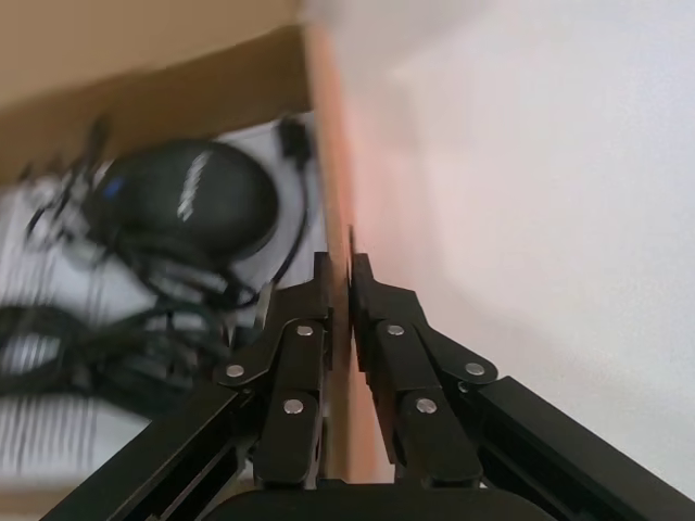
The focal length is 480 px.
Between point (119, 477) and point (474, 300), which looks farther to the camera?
point (474, 300)

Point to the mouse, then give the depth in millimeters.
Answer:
(191, 200), 195 millimeters

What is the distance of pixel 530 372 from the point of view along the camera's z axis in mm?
177

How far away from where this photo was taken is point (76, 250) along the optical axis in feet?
0.77

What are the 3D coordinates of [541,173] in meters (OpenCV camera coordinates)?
(0.077, -0.035, 0.194)

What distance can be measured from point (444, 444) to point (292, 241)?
14.2 centimetres

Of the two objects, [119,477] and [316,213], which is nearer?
[119,477]

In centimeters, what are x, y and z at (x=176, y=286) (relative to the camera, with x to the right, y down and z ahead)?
(-7.3, 1.1, 19.7)

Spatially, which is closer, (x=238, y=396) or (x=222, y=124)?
(x=238, y=396)

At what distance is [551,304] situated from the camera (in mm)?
181

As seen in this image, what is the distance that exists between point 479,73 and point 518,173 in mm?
51

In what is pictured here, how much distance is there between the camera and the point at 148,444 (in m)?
0.08

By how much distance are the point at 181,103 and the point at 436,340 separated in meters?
0.18

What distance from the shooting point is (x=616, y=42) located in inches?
7.87

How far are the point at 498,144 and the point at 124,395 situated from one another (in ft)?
0.61

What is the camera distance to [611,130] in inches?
7.54

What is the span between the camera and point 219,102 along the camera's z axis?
22.4 centimetres

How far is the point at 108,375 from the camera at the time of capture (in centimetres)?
18.9

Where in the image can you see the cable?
(71, 359)

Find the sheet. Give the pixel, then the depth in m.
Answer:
[17,435], 0.209 m
